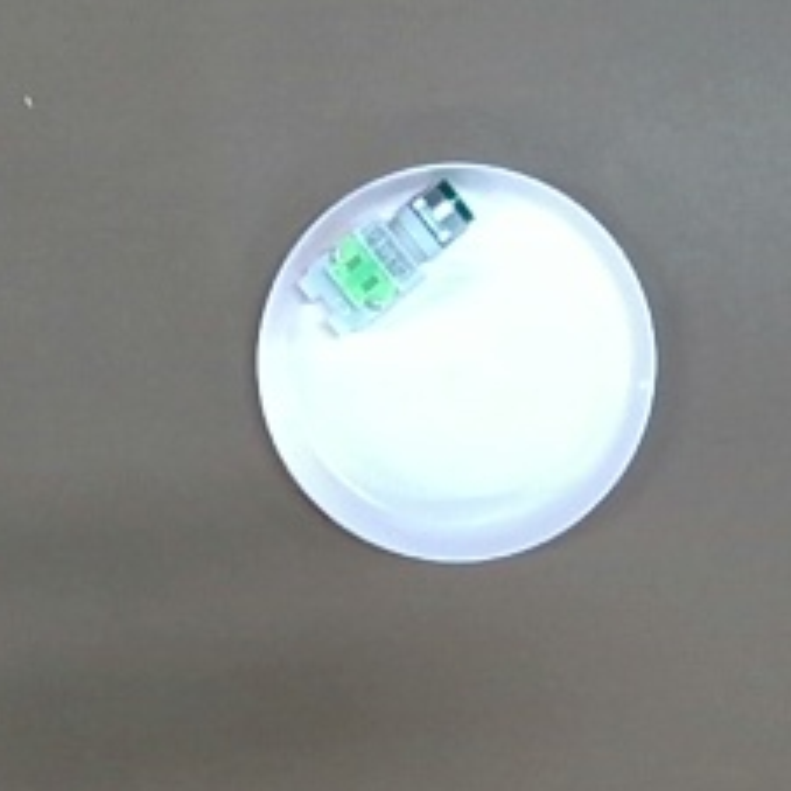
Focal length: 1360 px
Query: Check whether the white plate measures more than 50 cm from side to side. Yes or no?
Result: No
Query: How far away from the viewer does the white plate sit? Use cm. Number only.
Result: 64.5
